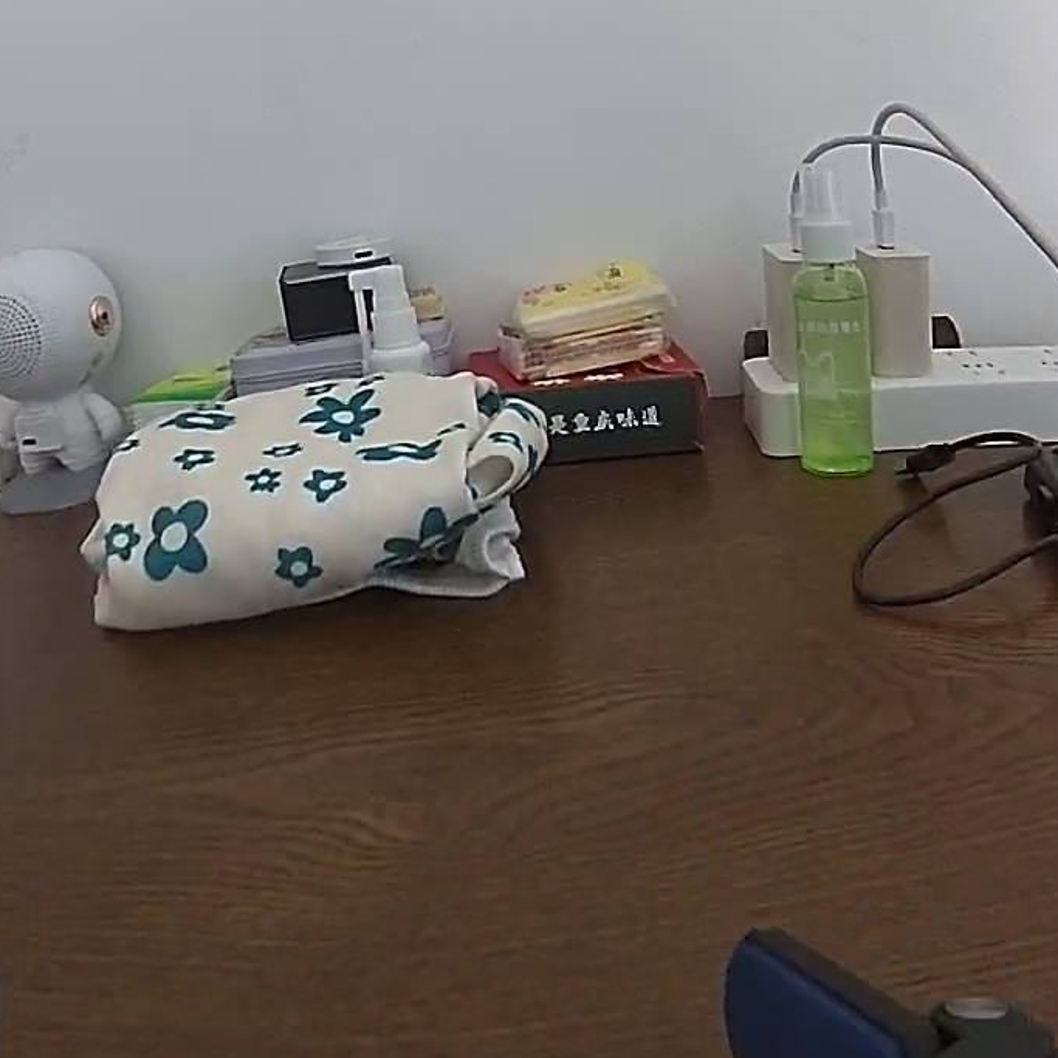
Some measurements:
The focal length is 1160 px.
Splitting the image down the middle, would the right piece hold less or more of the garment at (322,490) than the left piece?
Less.
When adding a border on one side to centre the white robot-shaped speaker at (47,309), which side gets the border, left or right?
Left.
